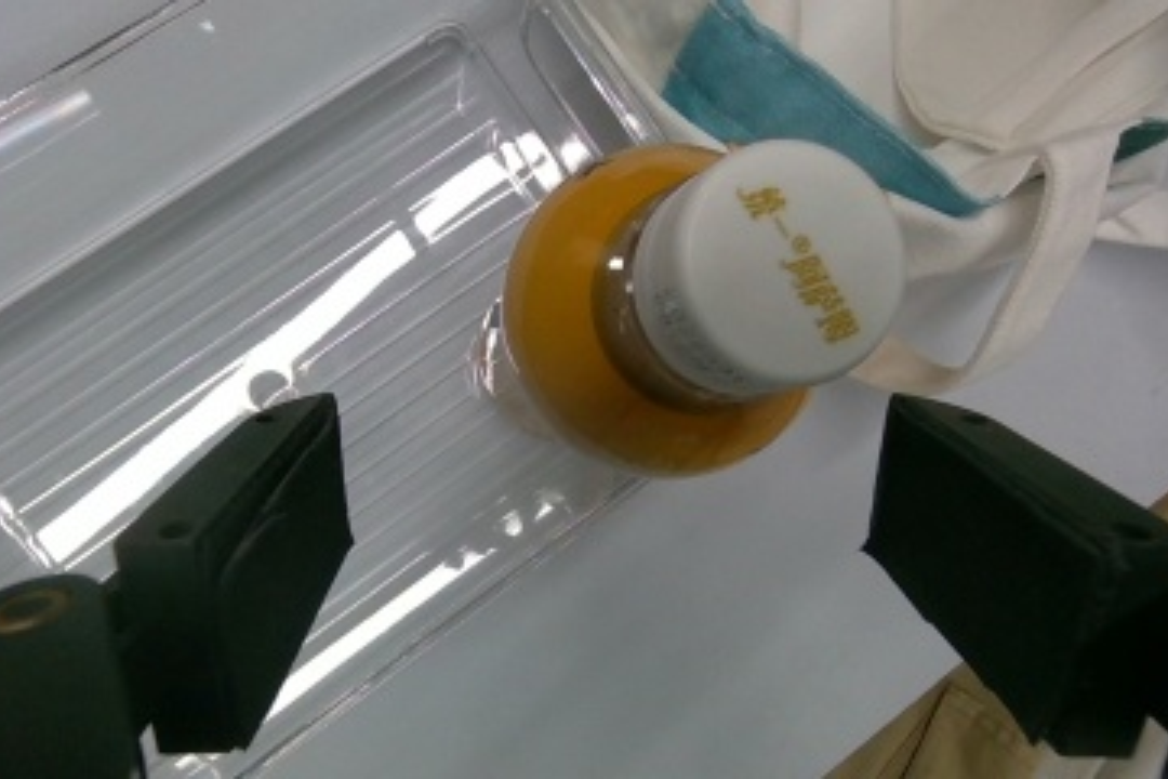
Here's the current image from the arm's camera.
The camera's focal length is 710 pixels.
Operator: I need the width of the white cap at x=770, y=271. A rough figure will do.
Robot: 3 centimetres
